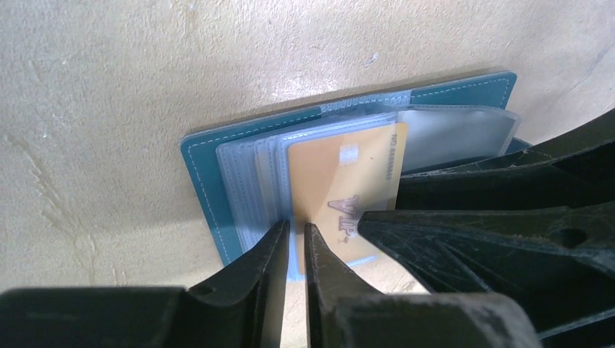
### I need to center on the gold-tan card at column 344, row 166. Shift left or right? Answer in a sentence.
For the gold-tan card at column 344, row 166, it's right.

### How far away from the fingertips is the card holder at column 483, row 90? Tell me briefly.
Close to 0.115 m.

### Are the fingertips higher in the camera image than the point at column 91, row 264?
Yes.

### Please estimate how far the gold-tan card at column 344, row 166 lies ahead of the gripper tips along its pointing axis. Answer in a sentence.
That'd be 0.014 m.

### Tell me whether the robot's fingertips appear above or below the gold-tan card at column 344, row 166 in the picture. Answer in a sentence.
The robot's fingertips appear below the gold-tan card at column 344, row 166 in the picture.

